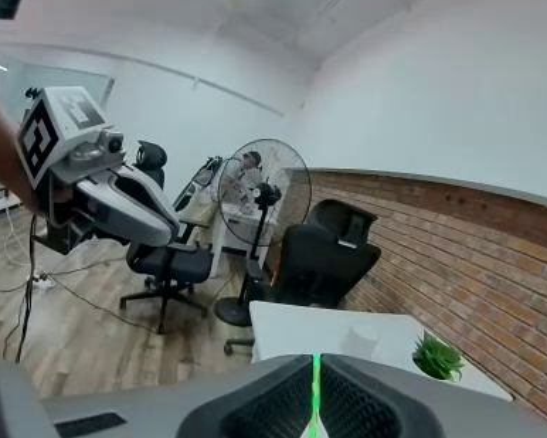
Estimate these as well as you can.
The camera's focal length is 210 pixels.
Check if the surface at (136,386) is closer to camera than the surface at (262,230). Answer: yes
depth from camera for the surface at (180,158) Answer: Roughly 270.9 cm.
Can you tell me which is farther away, the surface at (264,201) or the surface at (390,219)? Answer: The surface at (264,201).
how far the surface at (264,201) from the surface at (262,230) Answer: Around 24.5 cm, point to point.
Please report the distance between the lens and the surface at (479,352). Answer: 50.1 cm, roughly.
Estimate the real-world distance between the surface at (180,158) and the surface at (454,255). Answer: About 294.5 cm apart.
Is the surface at (454,255) less than 44 cm from the camera? Answer: no
Estimate, in the real 3D scene, the distance from the surface at (136,386) to the surface at (479,352). Answer: They're about 164.9 cm apart.
